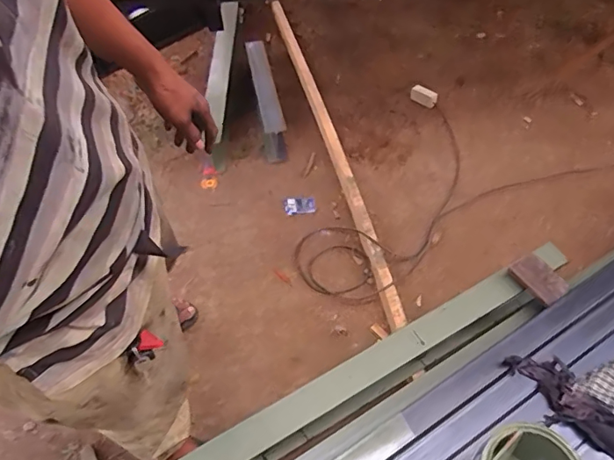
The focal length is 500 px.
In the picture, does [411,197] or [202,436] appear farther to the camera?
[411,197]

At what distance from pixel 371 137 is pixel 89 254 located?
161.7 cm

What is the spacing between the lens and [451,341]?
1.331 metres

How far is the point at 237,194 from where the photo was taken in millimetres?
1776

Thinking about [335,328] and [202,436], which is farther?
[335,328]

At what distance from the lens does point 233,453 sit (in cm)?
112.3

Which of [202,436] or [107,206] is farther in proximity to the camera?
[202,436]

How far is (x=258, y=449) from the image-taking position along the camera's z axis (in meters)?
1.137

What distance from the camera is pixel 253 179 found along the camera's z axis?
1.837 m

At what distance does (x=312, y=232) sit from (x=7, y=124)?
4.690ft

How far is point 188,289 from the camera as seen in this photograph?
1.513 m

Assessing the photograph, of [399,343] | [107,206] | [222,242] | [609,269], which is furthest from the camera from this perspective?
[222,242]

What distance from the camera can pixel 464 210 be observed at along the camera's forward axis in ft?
5.332

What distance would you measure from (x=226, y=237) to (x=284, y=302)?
314mm

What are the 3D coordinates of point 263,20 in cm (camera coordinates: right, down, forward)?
(-20.9, -101.6, 242.9)

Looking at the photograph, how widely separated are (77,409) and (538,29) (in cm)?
259.4

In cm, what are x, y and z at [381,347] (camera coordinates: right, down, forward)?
(18.5, 29.0, 123.8)

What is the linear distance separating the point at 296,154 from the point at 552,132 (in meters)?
1.029

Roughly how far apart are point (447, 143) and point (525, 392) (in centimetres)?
110.8

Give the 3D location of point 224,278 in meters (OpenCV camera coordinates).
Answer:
(-0.250, 0.148, 1.516)

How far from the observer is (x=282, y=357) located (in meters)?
1.378

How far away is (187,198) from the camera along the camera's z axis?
5.656 feet

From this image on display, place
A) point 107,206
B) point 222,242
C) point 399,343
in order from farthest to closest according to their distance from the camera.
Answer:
1. point 222,242
2. point 399,343
3. point 107,206
